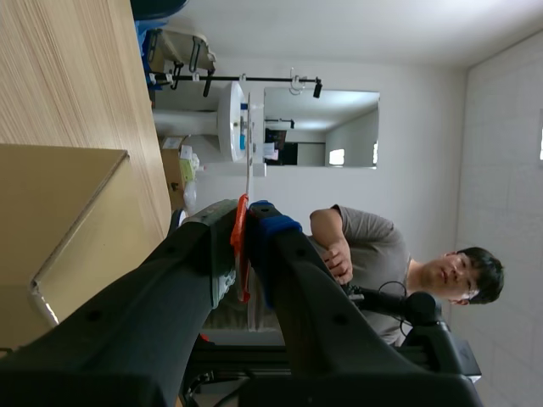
The cardboard box at x=50, y=221 is how far from the camera (m)? Digits only.

0.14

Length of the straight line joining the surface at x=403, y=36 and the cardboard box at x=50, y=221 (m)? Digits only.

2.21

From the camera, how far is the surface at x=403, y=36 (m)? Digits only.

1.93

